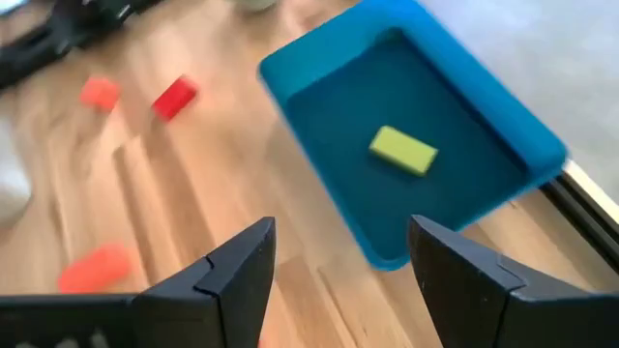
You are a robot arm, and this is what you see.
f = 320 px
### Would a person carrying the red bar block at (179,95) over to the yellow-green block at (398,148) have to move it toward the right or the left side of the photo?
right

### The gripper stays where it is. In which sideways direction in the picture should the teal bin at (377,72) be moved to line up with it?
left

### Moving forward 430 mm, would the gripper's fingertips stop short of the teal bin at (377,72)? Write 1 for yes and 0 for no.
0

### Which vertical direction in the image is the red bar block at (179,95) from the yellow-green block at (398,148)? Answer up or down.
up

